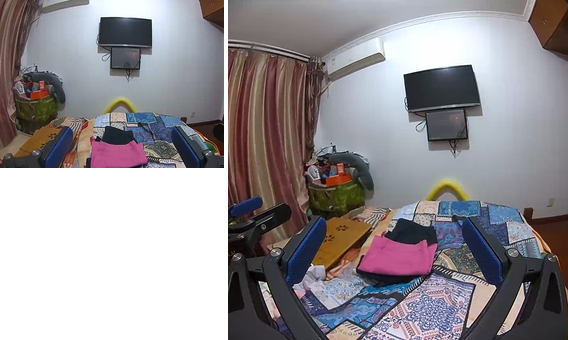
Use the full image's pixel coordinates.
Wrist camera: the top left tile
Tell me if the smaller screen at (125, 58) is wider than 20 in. No.
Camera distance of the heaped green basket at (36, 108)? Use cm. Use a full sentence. Looking through the camera, the heaped green basket at (36, 108) is about 123.0 cm away.
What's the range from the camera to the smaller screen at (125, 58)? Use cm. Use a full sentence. Along the camera's viewing axis, the smaller screen at (125, 58) is 153.4 cm out.
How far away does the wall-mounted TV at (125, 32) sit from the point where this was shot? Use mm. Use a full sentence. From the viewpoint of this photo, the wall-mounted TV at (125, 32) is 1471 mm away.
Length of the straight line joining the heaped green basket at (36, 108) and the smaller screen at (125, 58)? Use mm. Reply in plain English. Straight-line distance, the heaped green basket at (36, 108) to the smaller screen at (125, 58): 1351 mm.
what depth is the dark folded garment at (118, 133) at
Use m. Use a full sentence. Seen from the camera, the dark folded garment at (118, 133) lies at a depth of 0.677 m.
